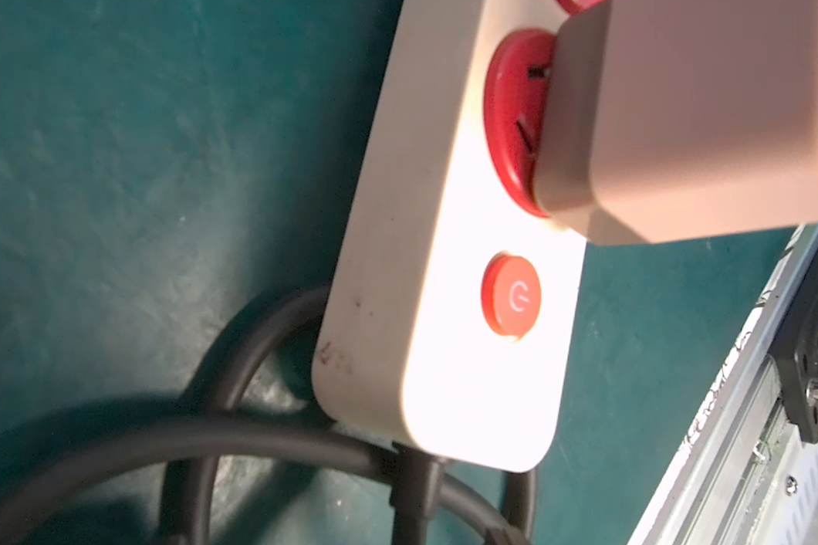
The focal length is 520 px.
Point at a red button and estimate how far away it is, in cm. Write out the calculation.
Pixel: (510, 296)
Edges: (511, 255), (511, 336)
Span in the image = 336 - 255 = 81 px
True span ≈ 1.5 cm
Depth = focal length · true span / span in the image = 520 · 1.5 / 81 = 9.6 cm
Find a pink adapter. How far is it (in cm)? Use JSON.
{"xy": [729, 89], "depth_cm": 7.4}
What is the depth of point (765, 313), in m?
0.27
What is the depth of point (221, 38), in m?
0.10
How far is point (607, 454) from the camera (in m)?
0.19
